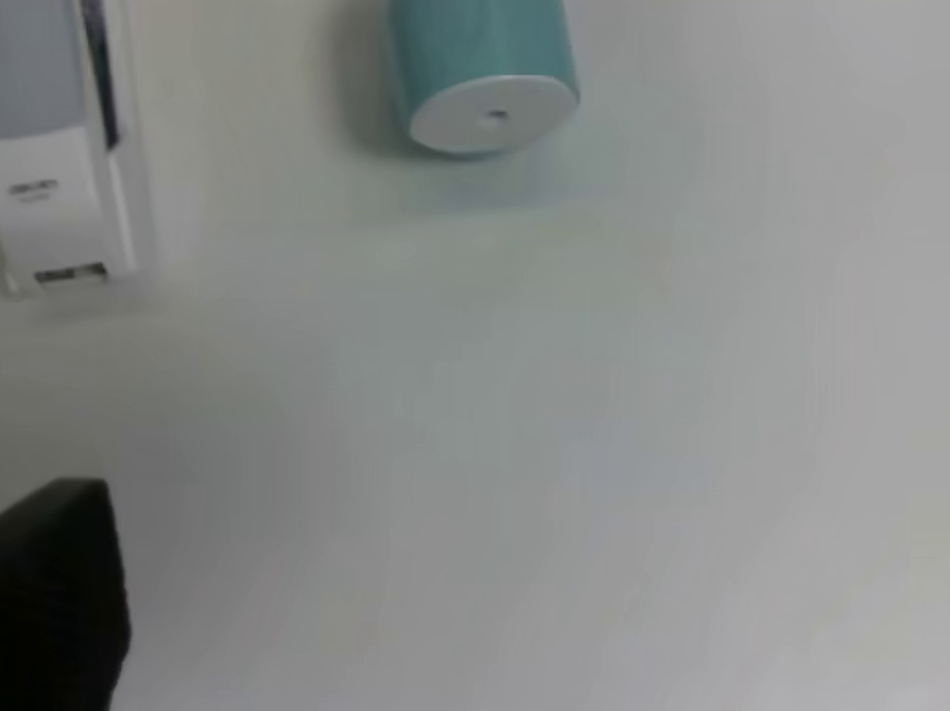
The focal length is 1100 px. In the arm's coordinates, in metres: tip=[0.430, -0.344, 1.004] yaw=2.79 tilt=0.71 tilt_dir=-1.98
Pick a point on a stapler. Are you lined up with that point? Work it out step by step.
Stapler: at (44, 81)
Going straight down, the gripper lands at: (528, 626)
Offset right in the image ≈ -0.156 m
Offset up in the image ≈ 0.165 m
Image right, in the arm's axes = (cos(yaw), sin(yaw)) = (cos(2.79), sin(2.79)) = (-0.939, 0.344)
Image up, in the arm's axes = (-sin(yaw), cos(yaw)) = (-0.344, -0.939)
Move = offset right * image right + offset up * image up = -0.156 * (-0.939, 0.344) + 0.165 * (-0.344, -0.939) = (0.090, -0.209) m
New position = tip + move = (0.430, -0.344) + (0.090, -0.209) = (0.520, -0.553) m
Distance to move = sqrt(0.090^2 + (-0.209)^2) = 0.228 m
Lined up (within 0.02 m)? 0.228 >= 0.02, so no
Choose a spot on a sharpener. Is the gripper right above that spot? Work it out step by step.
Sharpener: at (475, 24)
Going straight down, the gripper lands at: (528, 626)
Offset right in the image ≈ -0.019 m
Offset up in the image ≈ 0.179 m
Image right, in the arm's axes = (cos(yaw), sin(yaw)) = (cos(2.79), sin(2.79)) = (-0.939, 0.344)
Image up, in the arm's axes = (-sin(yaw), cos(yaw)) = (-0.344, -0.939)
Move = offset right * image right + offset up * image up = -0.019 * (-0.939, 0.344) + 0.179 * (-0.344, -0.939) = (-0.044, -0.175) m
New position = tip + move = (0.430, -0.344) + (-0.044, -0.175) = (0.386, -0.519) m
Distance to move = sqrt((-0.044)^2 + (-0.175)^2) = 0.180 m
Lined up (within 0.02 m)? 0.180 >= 0.02, so no
